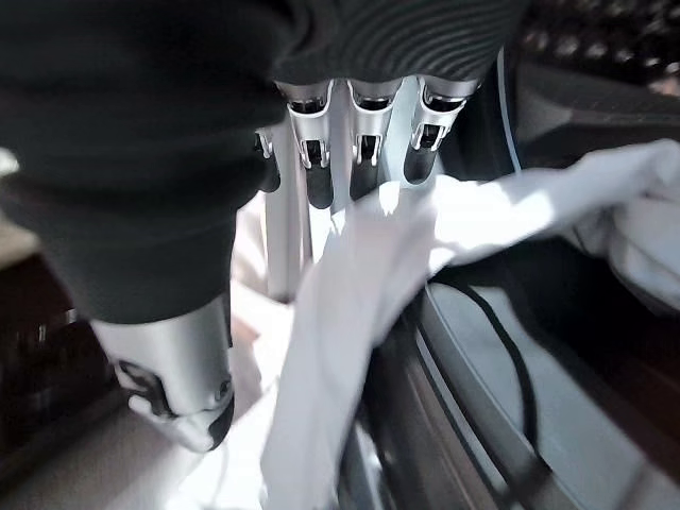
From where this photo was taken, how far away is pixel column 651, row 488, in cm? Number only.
10.7
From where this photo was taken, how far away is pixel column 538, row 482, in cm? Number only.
8.9
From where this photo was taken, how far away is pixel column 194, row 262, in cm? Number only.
6.8
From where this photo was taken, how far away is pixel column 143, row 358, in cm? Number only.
7.9
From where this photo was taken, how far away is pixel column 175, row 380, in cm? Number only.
8.4
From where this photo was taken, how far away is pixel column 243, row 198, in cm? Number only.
6.4
